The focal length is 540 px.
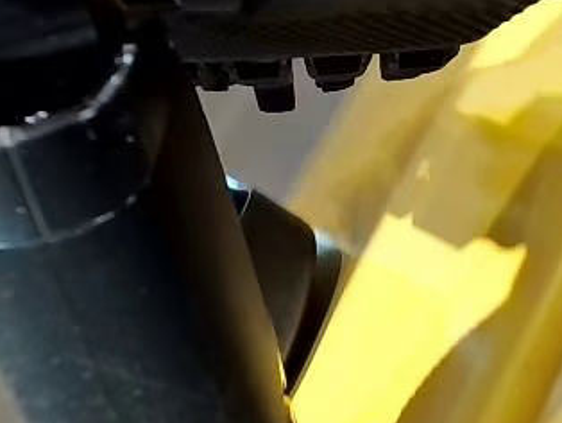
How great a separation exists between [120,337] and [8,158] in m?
0.023

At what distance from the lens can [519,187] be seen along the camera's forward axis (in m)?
0.118

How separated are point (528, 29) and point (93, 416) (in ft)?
0.465

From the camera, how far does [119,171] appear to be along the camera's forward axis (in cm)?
5.3

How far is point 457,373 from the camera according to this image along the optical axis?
0.354 feet

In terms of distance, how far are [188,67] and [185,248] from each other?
36mm

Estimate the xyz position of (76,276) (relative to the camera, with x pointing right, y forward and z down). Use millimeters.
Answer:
(-22, 56, 7)

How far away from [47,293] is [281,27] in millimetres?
40

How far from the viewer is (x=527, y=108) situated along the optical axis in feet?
0.428

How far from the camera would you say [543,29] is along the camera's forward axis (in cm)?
13.9

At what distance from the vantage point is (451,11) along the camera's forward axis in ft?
0.203

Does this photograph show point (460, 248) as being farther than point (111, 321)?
Yes

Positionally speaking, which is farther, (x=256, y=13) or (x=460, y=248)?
(x=460, y=248)

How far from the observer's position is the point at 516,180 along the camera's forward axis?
0.396ft

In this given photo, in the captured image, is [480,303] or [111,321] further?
[480,303]

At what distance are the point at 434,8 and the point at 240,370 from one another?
4.9 cm

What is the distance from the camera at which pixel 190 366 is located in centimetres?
6.4

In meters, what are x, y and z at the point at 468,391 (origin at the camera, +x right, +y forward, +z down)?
(0.035, 0.102, 0.034)

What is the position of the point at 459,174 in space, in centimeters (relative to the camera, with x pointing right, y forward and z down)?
(4.8, 14.7, -1.0)

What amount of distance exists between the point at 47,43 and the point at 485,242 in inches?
3.90

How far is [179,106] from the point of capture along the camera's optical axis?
0.058 meters
